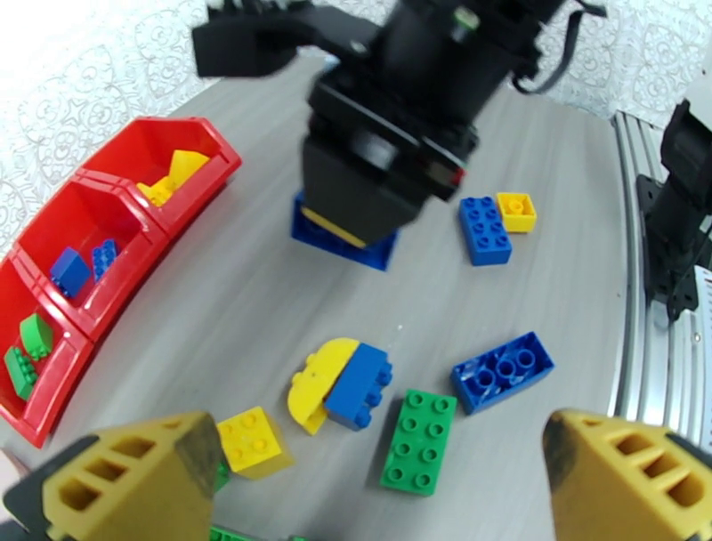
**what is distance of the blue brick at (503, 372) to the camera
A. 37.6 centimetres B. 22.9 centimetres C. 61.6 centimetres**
B.

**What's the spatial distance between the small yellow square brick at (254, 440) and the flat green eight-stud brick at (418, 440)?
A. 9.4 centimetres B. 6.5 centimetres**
A.

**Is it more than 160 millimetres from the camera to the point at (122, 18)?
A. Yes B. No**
A.

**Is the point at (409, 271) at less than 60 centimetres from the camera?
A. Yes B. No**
A.

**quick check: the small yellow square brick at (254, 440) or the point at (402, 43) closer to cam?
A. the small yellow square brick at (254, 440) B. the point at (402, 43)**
B.

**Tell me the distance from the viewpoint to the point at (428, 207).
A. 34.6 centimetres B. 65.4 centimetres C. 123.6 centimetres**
A.

